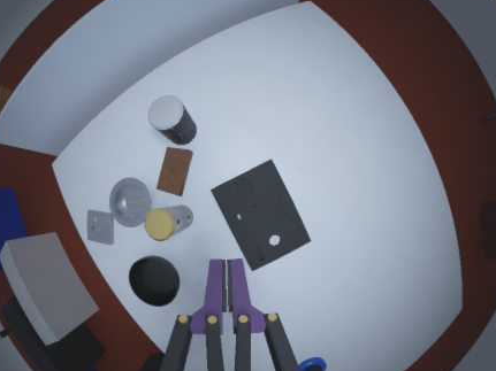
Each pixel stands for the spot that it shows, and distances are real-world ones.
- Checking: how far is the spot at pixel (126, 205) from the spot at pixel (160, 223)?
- 195 mm.
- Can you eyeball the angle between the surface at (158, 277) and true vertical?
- 90 degrees.
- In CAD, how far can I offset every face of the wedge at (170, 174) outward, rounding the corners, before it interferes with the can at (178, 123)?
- 8 mm.
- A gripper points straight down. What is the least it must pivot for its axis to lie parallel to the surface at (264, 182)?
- 90 degrees.
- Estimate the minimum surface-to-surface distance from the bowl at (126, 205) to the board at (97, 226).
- 23 mm.
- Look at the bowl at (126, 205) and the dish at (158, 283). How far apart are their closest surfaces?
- 68 mm.
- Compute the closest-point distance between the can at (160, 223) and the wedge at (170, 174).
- 19 mm.
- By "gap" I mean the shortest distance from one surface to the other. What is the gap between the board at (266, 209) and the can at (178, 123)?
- 113 mm.
